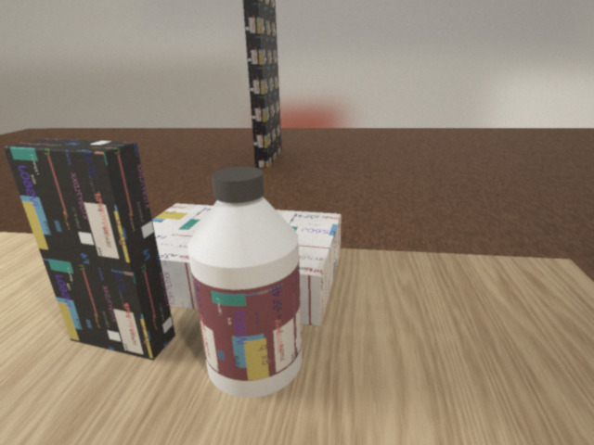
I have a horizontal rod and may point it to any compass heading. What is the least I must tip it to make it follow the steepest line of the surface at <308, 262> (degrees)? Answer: 0
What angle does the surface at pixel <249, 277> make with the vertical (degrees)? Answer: 0
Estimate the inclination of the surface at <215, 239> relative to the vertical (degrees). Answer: 38
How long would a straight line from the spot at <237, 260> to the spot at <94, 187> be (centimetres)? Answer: 10.2
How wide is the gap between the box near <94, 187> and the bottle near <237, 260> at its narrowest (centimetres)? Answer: 3.7
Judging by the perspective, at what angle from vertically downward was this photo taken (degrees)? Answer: 66
